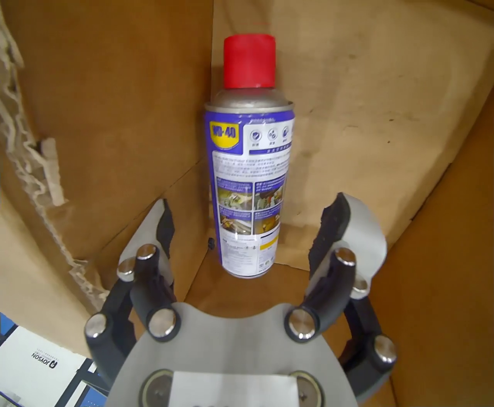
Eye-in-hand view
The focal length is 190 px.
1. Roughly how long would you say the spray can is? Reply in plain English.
At its longest, the spray can measures roughly 19.5 cm.
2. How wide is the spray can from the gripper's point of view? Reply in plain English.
To fit around the spray can, the fingers should spread 6.1 cm.
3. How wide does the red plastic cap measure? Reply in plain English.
The estimated width of the red plastic cap is 3.4 cm.
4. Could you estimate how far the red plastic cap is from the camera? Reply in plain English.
Along the camera's viewing axis, the red plastic cap is 10.8 cm out.
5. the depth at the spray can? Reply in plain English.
The spray can appears at a camera distance of 11.5 cm.
